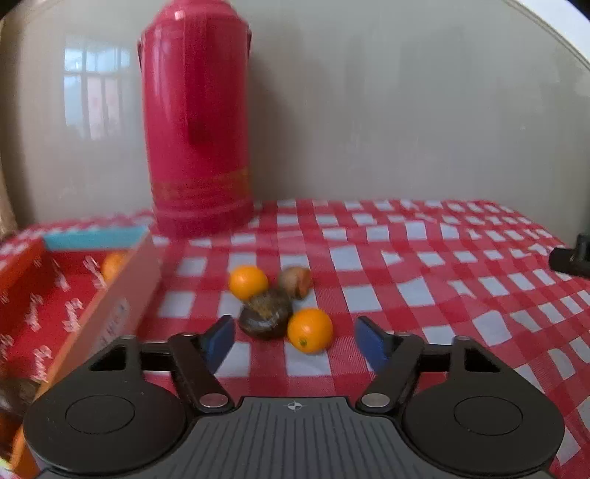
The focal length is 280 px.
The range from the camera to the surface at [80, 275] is 25.4 centimeters.
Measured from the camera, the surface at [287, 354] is 19.0 centimeters away.
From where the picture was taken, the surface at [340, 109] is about 42.0 centimeters away.
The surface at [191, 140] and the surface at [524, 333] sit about 39.7 centimeters from each other.
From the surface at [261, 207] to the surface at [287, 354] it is 29.1 centimeters.
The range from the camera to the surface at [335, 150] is 45.4 centimeters.
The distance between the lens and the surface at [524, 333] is 18.0 centimeters.
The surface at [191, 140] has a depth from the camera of 27.7 centimeters.
